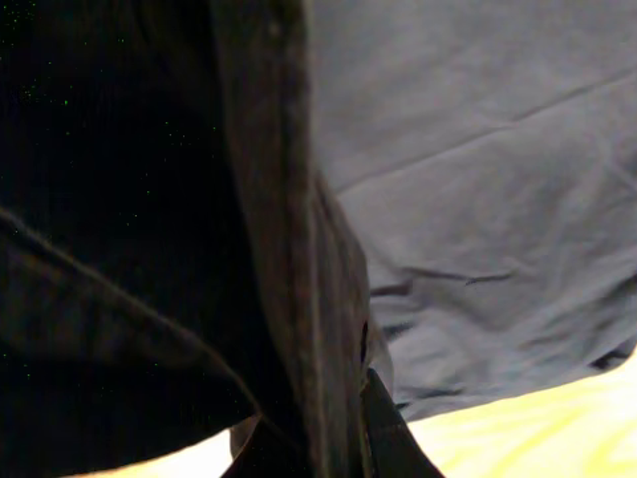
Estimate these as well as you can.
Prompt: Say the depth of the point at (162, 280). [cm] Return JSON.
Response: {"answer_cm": 19.4}

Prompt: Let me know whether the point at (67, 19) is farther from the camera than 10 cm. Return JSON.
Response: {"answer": true}

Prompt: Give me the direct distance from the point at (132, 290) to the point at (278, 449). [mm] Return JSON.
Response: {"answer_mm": 151}

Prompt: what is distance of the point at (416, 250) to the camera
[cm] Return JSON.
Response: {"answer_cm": 24.6}

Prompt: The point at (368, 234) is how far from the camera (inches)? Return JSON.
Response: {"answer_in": 9.3}

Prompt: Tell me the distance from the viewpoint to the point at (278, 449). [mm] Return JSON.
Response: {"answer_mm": 63}

